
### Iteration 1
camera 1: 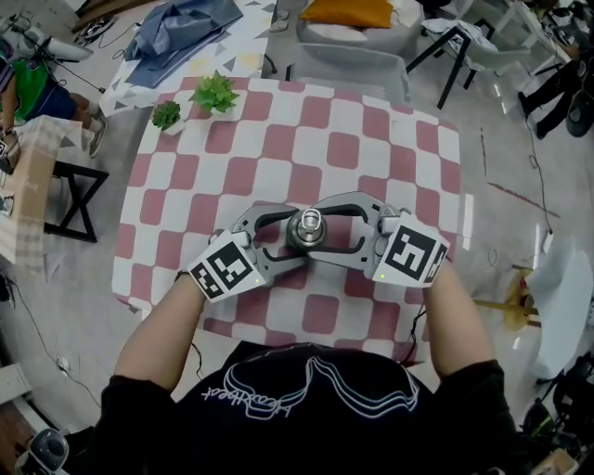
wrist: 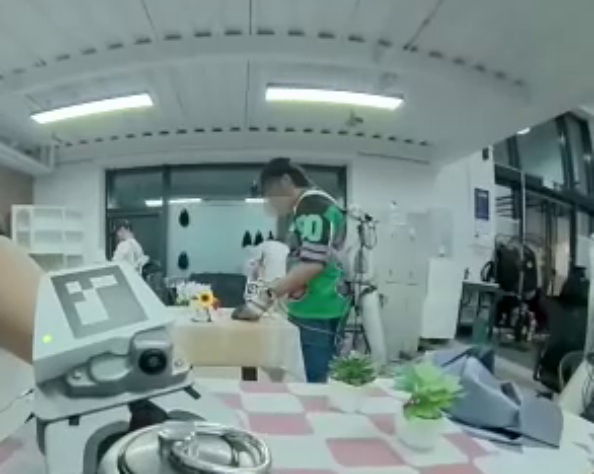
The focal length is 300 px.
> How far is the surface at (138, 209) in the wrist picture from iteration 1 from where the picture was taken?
about 4.2 m

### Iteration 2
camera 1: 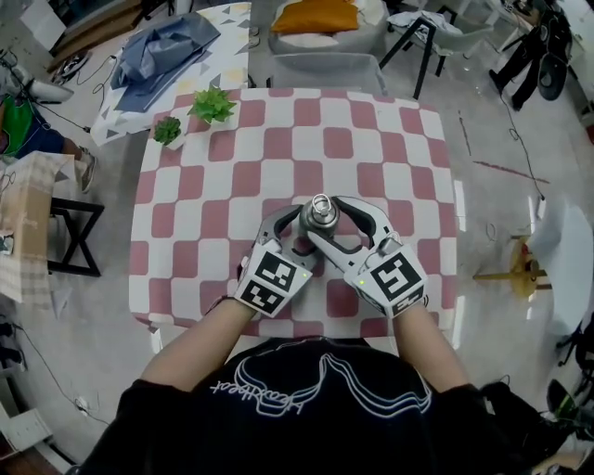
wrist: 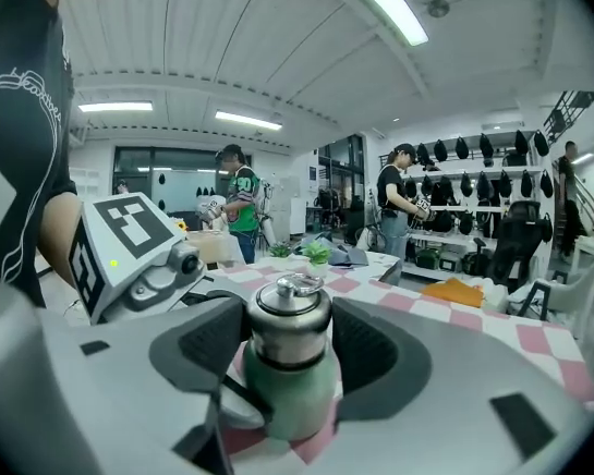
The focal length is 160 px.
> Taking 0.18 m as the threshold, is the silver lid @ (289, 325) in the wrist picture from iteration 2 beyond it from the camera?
no
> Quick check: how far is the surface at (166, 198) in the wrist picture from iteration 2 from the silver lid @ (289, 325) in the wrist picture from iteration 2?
about 4.4 m
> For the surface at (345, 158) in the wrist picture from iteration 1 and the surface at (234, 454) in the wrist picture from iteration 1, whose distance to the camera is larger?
the surface at (345, 158) in the wrist picture from iteration 1
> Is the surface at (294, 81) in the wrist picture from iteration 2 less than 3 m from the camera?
yes
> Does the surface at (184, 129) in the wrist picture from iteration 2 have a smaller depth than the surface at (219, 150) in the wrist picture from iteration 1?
yes
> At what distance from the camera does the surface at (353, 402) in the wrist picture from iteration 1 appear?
about 0.4 m
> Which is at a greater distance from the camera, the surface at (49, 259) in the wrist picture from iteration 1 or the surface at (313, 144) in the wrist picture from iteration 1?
the surface at (313, 144) in the wrist picture from iteration 1
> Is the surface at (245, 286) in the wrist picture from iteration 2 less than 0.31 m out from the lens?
no
